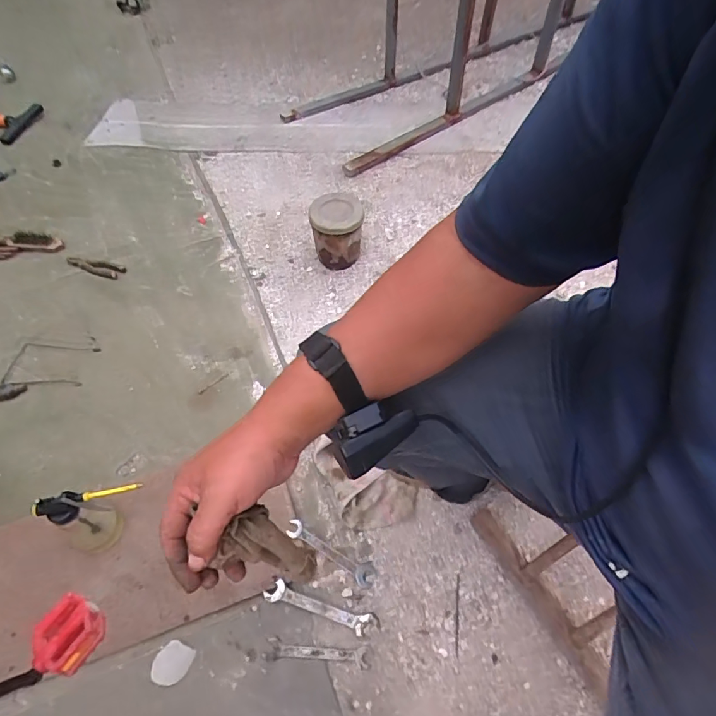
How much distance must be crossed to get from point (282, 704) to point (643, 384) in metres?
0.661

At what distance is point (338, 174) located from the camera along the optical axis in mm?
1305

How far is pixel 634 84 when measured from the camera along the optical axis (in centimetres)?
20.9

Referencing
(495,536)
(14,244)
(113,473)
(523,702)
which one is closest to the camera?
(523,702)

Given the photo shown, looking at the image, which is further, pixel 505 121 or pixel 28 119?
pixel 28 119

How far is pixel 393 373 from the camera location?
0.369m

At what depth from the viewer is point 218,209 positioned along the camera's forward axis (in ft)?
4.295

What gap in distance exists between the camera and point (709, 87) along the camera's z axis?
17.6 centimetres

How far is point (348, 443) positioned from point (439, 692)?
511 millimetres

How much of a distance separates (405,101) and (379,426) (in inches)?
55.01

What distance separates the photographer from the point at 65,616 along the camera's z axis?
0.562 m

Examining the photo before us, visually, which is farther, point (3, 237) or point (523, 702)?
point (3, 237)

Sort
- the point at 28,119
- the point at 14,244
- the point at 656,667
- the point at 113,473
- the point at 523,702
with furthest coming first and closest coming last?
the point at 28,119 > the point at 14,244 > the point at 113,473 > the point at 523,702 > the point at 656,667

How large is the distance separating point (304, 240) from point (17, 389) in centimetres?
71.8

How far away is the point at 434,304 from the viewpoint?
348 millimetres

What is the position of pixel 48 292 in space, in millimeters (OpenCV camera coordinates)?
(-734, -157, 1102)

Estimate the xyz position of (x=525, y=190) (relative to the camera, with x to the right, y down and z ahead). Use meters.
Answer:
(0.098, -0.098, 0.270)

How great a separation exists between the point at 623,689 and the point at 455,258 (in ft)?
1.092

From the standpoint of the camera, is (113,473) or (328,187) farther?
(328,187)

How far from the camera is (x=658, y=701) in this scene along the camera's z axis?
0.994 feet

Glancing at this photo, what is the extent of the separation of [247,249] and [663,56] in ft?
3.660

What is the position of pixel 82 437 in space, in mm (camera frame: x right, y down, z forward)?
(-533, 153, 897)

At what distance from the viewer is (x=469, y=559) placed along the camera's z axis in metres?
0.750
